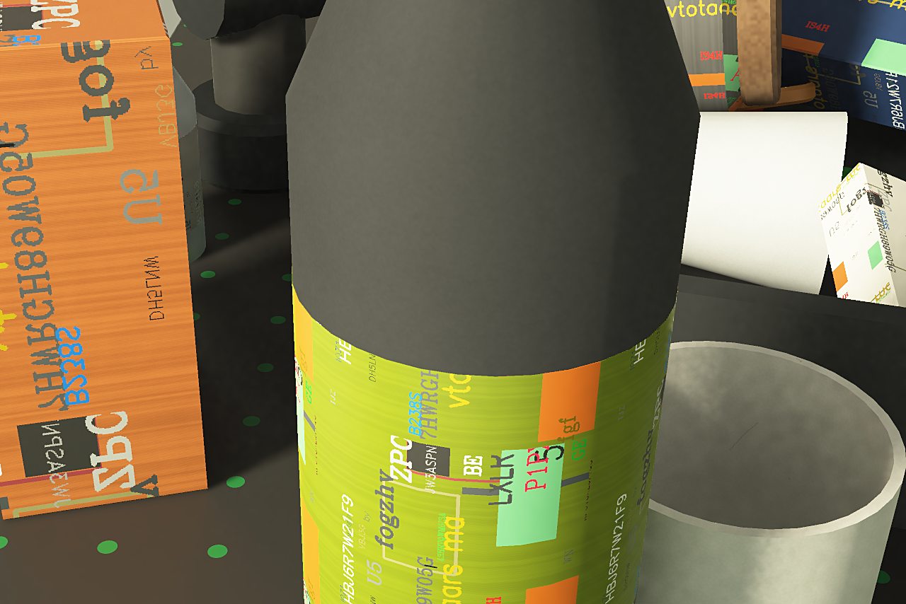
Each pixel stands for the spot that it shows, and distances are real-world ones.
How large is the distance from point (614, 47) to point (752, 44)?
12.65 inches

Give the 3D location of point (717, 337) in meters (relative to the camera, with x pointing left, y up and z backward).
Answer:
(-0.082, -0.011, -0.411)

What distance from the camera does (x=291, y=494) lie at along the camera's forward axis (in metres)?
0.435

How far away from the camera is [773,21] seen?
0.512 meters

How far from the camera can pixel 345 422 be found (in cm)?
24.7

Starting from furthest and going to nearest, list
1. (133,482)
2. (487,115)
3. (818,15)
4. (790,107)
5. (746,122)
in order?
(790,107), (818,15), (746,122), (133,482), (487,115)

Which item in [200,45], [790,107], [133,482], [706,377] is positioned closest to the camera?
[706,377]

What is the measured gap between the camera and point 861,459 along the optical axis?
0.360 meters

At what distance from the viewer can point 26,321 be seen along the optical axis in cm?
38.6

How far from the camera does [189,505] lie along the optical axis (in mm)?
428

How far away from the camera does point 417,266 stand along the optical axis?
221mm

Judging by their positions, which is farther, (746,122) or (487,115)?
(746,122)

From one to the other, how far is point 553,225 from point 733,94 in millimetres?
343

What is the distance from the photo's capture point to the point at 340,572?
0.269 m

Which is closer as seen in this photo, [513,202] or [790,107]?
[513,202]

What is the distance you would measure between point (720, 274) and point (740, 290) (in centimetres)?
13.6

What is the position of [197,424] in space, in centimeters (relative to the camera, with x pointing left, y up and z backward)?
(8.1, -3.9, -42.1)

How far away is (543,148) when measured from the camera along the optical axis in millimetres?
211

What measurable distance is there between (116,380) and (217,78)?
24.8cm

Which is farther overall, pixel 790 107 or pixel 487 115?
pixel 790 107

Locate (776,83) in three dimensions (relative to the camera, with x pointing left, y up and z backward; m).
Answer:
(-0.130, 0.088, -0.531)

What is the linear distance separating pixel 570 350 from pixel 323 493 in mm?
64

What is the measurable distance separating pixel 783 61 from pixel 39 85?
358 millimetres
